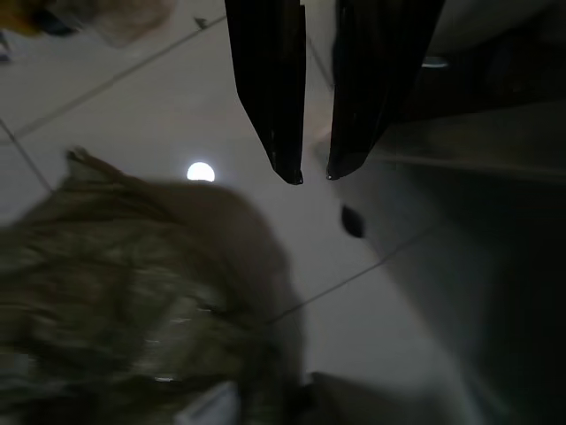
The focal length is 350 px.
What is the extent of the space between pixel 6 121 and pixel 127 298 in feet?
1.631

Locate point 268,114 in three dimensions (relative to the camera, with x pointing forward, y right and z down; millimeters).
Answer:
(78, -3, -23)

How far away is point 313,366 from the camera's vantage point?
0.815 metres

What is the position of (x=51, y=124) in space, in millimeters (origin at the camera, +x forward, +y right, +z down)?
(632, -422, -170)

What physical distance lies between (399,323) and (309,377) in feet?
0.804

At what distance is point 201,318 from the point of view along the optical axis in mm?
390

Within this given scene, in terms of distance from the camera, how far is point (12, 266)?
357 millimetres

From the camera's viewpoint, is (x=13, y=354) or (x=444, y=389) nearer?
(x=13, y=354)

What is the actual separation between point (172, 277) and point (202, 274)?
0.127 feet

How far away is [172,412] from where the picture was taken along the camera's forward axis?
335 mm

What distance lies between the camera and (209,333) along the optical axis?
0.390 m

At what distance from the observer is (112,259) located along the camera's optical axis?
1.244 feet

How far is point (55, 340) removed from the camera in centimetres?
30.5

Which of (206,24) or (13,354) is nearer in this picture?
(13,354)

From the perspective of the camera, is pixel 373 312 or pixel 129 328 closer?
pixel 129 328

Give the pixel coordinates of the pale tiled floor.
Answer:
[204,98]

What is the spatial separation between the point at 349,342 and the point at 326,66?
0.599 m

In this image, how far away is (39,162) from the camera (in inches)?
25.31
